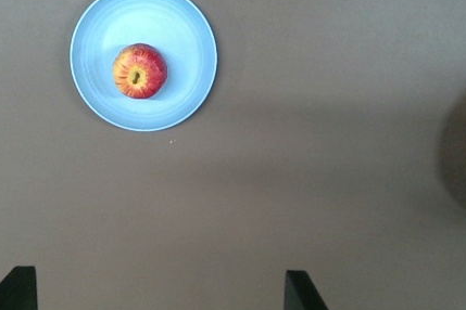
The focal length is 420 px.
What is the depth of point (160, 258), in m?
0.664
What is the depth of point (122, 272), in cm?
66.8
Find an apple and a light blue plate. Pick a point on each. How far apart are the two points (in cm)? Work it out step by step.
Apple: pixel (141, 70), depth: about 53.8 cm
Light blue plate: pixel (186, 34), depth: about 58.3 cm
Gap in the image plane: about 8.1 cm
Depth gap = 58.3 - 53.8 = 4.5 cm
Total distance = sqrt(gap in the image plane^2 + depth gap^2) = sqrt(8.1^2 + 4.5^2) = 9.3 cm
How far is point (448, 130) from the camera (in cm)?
63.0
